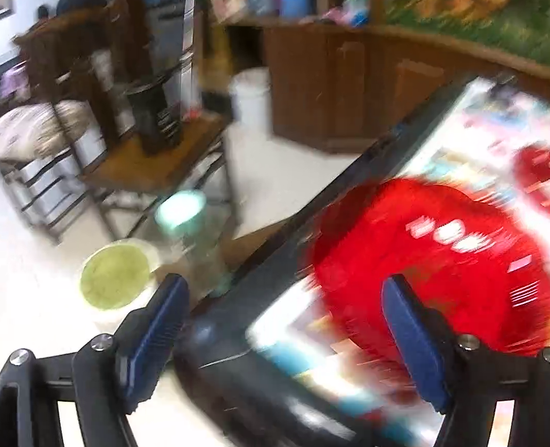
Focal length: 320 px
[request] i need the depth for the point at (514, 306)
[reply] 19.9 centimetres.
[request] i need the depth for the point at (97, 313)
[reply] 63.4 centimetres.
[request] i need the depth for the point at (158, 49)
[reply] 328.7 centimetres.
